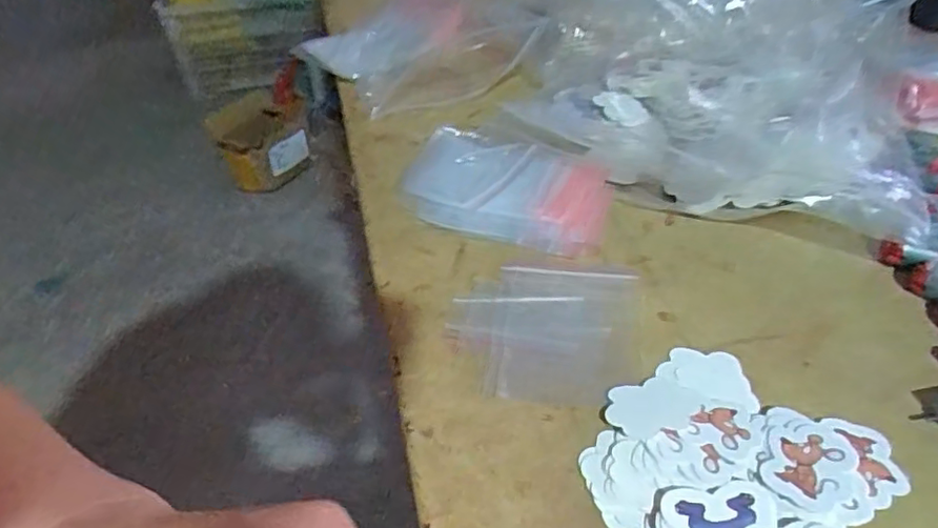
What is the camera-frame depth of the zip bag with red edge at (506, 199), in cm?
42.4
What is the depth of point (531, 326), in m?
0.330
